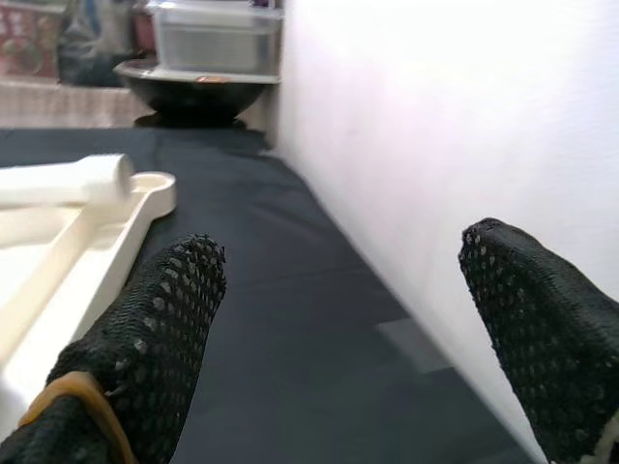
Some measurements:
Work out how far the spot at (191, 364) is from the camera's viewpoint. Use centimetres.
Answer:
7
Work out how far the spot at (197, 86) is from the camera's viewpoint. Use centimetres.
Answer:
84
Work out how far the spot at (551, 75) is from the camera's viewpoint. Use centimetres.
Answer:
24
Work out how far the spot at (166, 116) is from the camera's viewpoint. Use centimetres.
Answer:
88
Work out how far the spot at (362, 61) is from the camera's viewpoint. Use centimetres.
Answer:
50
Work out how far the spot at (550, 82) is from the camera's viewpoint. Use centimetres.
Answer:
24
